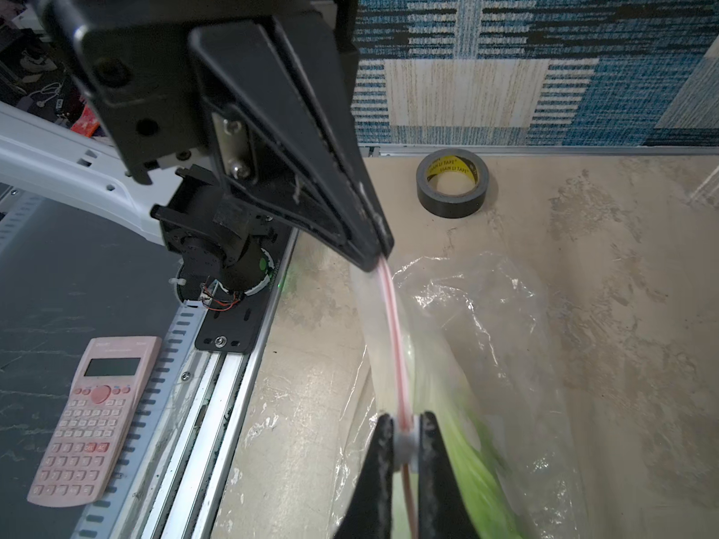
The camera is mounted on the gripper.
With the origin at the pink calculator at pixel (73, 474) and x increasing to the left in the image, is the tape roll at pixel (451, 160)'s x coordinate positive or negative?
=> Negative.
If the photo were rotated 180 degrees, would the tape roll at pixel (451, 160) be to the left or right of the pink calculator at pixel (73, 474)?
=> Left.
